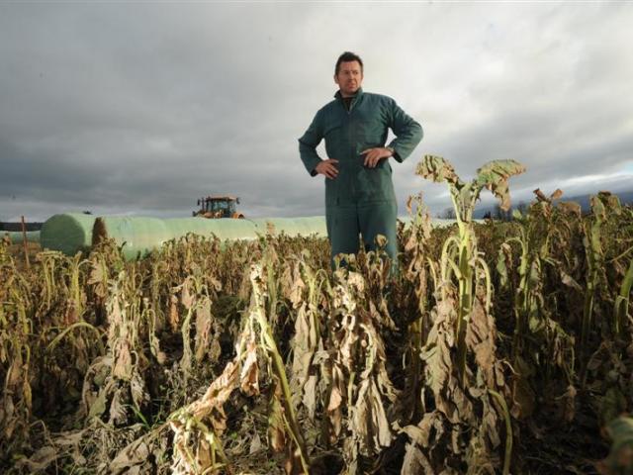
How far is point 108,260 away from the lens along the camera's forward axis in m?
3.62

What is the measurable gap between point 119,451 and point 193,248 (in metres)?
4.03

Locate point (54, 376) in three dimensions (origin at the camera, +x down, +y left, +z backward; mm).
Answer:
(803, 1511, -2307)

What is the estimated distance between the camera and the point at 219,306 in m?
3.71

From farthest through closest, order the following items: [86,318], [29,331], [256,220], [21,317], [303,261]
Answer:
[256,220] → [86,318] → [29,331] → [21,317] → [303,261]

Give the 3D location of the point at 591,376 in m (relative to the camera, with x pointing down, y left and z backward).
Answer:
(0.76, -1.50, -2.17)

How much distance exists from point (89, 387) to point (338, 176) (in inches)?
93.4

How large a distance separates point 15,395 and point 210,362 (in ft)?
3.14

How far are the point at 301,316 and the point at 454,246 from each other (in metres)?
0.64

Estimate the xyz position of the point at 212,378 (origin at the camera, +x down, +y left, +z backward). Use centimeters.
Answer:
(82, 61, -233)

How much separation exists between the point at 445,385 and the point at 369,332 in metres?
0.33

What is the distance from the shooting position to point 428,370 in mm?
1303

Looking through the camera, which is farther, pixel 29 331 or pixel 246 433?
pixel 29 331

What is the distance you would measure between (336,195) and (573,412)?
2328mm

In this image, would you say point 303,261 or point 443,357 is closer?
point 443,357

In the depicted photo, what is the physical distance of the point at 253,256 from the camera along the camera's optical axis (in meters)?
3.64

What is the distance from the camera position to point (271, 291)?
95.1 inches

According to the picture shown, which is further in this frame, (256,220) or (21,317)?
(256,220)

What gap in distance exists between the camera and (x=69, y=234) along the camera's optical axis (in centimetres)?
818

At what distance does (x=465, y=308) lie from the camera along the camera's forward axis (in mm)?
1347

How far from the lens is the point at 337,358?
1.33 metres

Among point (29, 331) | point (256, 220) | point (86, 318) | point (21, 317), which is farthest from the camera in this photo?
point (256, 220)

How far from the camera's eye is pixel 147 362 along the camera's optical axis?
7.05ft
